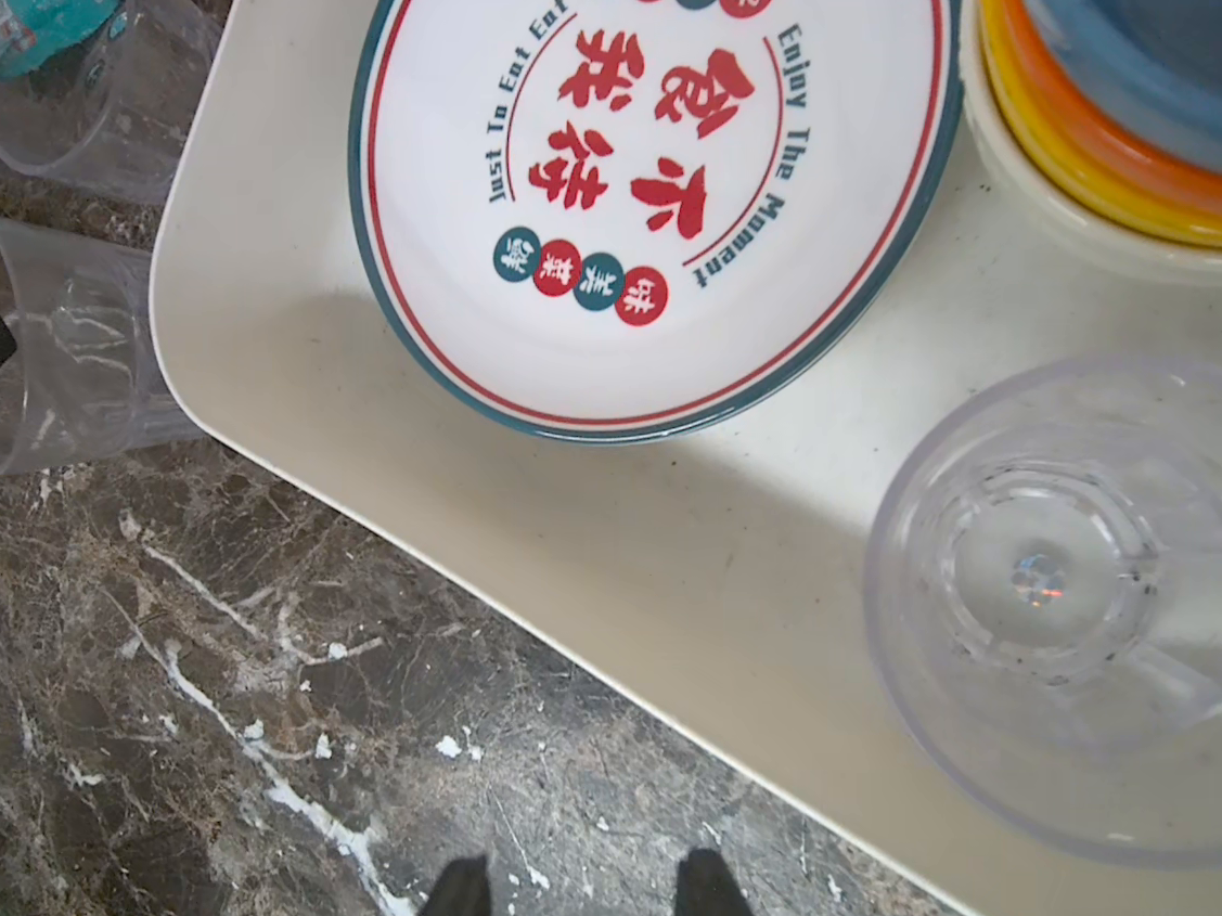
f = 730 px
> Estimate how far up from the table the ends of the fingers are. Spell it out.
sixteen centimetres
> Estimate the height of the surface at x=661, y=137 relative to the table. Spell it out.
two centimetres
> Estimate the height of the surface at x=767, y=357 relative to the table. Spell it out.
four centimetres
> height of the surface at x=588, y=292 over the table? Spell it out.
two centimetres
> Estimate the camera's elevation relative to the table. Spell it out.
twenty-five centimetres
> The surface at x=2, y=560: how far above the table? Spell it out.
zero centimetres
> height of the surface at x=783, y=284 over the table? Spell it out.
three centimetres
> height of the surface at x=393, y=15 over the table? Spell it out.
four centimetres
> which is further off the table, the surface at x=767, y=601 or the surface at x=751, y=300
the surface at x=751, y=300
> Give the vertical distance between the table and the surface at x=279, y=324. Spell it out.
three centimetres
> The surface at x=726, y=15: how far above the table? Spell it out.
two centimetres
